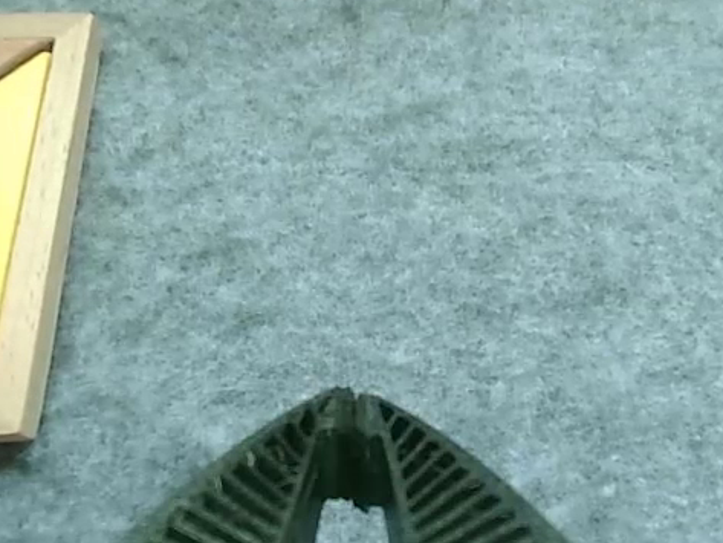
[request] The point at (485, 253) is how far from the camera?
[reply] 7.0 inches.
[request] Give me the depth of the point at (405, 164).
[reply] 7.5 inches.
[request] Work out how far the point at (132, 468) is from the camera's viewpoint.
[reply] 6.3 inches.
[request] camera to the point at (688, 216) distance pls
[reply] 7.1 inches.
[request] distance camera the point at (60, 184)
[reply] 7.2 inches.
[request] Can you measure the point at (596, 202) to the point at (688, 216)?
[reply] 1.0 inches.
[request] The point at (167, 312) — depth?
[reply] 6.9 inches.
